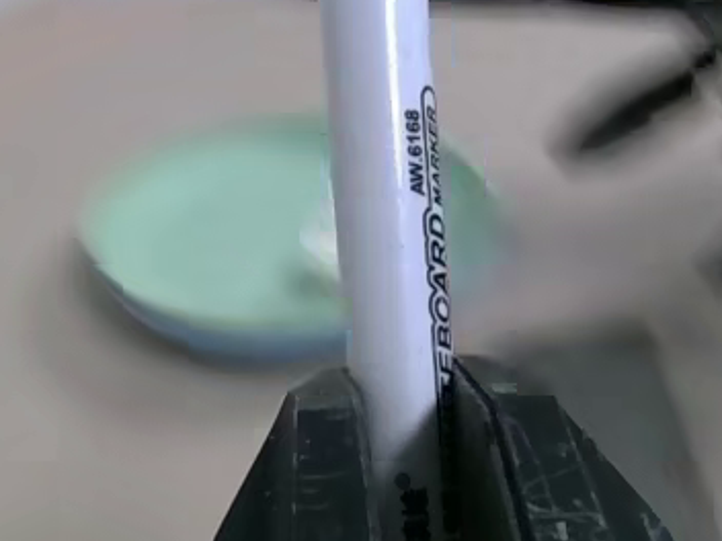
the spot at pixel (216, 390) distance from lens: 32.7 centimetres
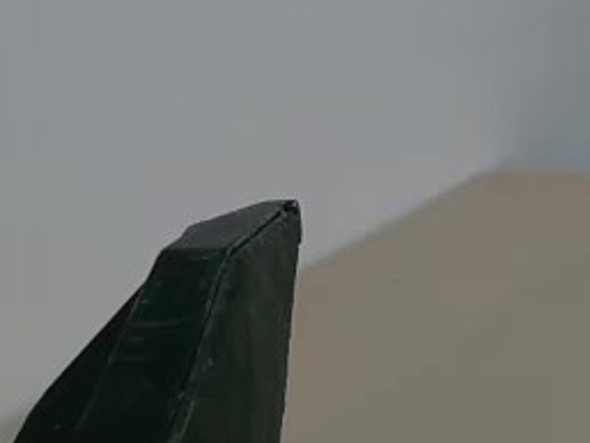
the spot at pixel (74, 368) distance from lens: 7.4 centimetres
